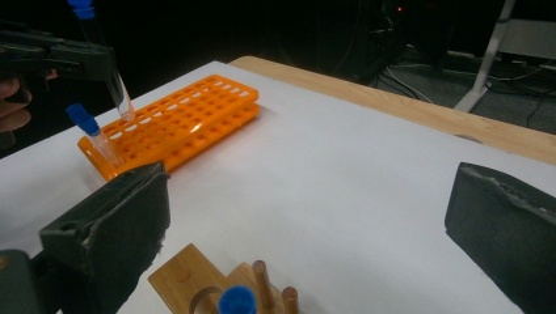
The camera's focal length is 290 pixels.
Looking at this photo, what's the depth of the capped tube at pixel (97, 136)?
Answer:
approx. 30.8 cm
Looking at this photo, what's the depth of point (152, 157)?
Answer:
approx. 35.3 cm
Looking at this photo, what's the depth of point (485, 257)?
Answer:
approx. 7.2 cm
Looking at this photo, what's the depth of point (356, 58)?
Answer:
approx. 160.5 cm
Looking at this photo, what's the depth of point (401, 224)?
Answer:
approx. 28.8 cm
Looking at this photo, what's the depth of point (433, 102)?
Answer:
approx. 155.9 cm
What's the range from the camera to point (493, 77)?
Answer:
approx. 161.7 cm
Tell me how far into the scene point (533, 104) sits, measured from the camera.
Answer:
approx. 143.2 cm
